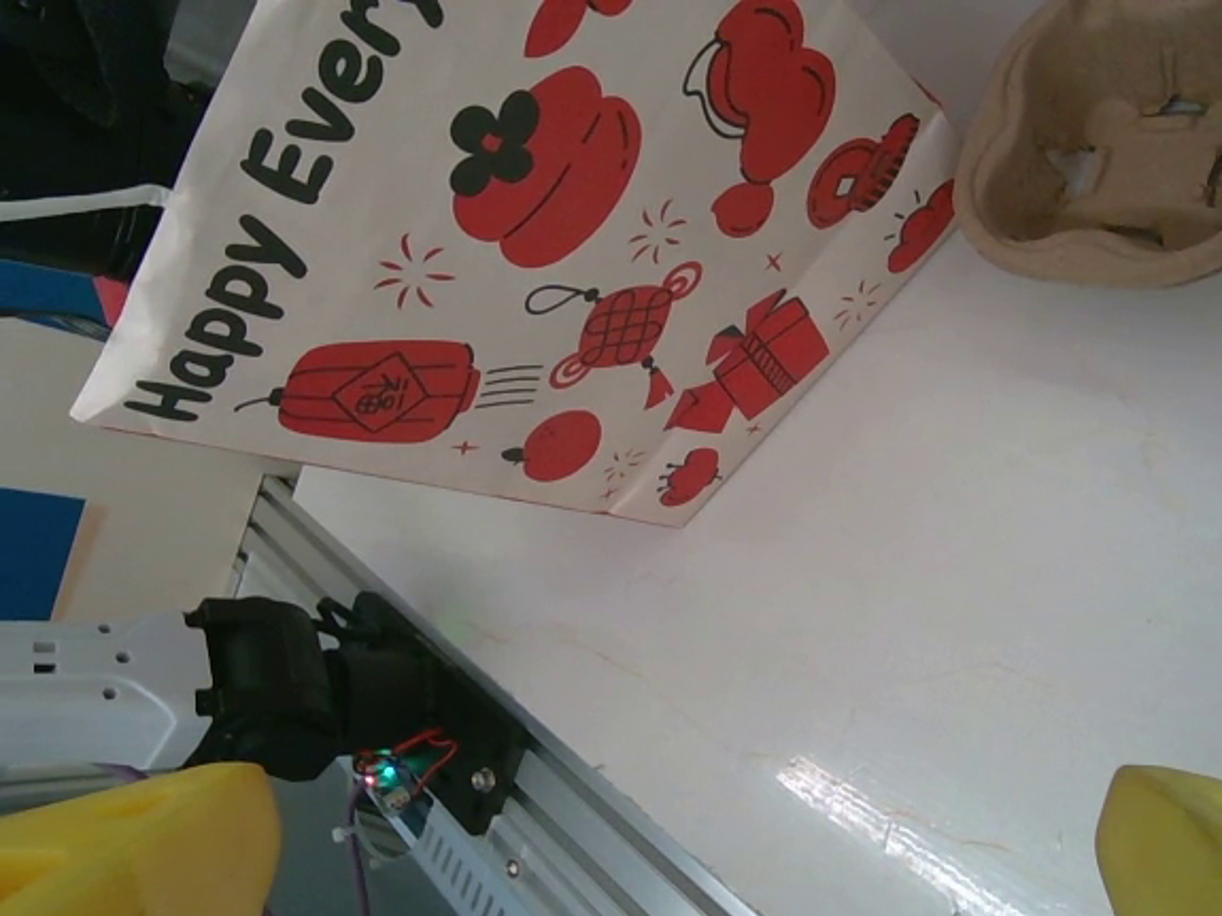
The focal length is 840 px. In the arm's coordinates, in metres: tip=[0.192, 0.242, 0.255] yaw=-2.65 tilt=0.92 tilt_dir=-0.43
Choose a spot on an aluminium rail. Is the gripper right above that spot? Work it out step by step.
Aluminium rail: at (555, 789)
Spot straight below the gripper: (1135, 736)
Gap right in the picture ≈ -0.285 m
Gap up in the picture ≈ -0.038 m
Picture right, in the arm's axes = (cos(yaw), sin(yaw)) = (cos(-2.65), sin(-2.65)) = (-0.882, -0.472)
Picture up, in the arm's axes = (-sin(yaw), cos(yaw)) = (0.472, -0.882)
Move = gap right · picture right + gap up · picture up = -0.285 · (-0.882, -0.472) + (-0.038) · (0.472, -0.882) = (0.233, 0.168) m
Target = tip + move = (0.192, 0.242) + (0.233, 0.168) = (0.425, 0.410) m
Distance to move = √(0.233² + 0.168²) = 0.287 m
Lined up (within 0.02 m)? 0.287 ≥ 0.02, so no
